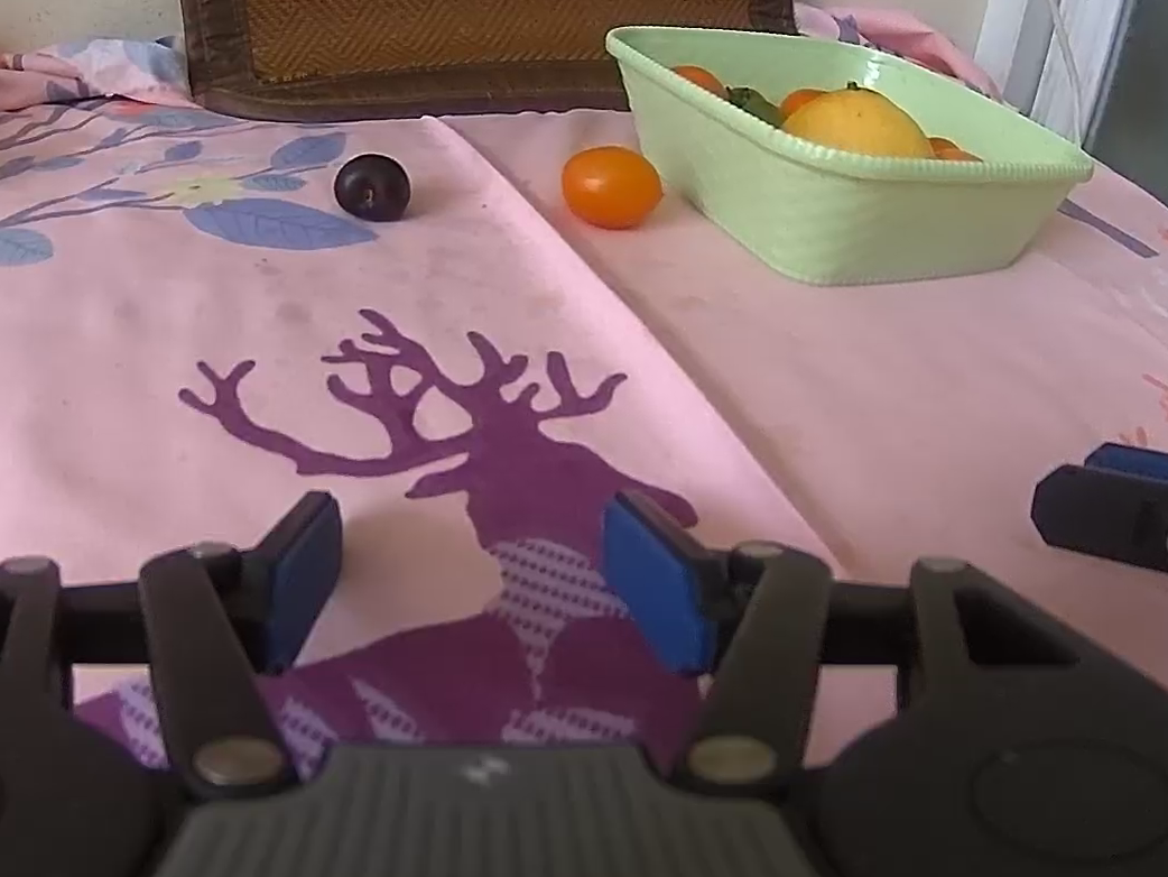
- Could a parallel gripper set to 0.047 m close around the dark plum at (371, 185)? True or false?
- true
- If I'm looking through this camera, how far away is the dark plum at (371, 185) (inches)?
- 11.1 in
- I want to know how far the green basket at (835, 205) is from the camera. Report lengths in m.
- 0.246 m
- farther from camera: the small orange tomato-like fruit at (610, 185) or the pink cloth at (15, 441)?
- the small orange tomato-like fruit
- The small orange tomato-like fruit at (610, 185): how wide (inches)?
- 1.5 in
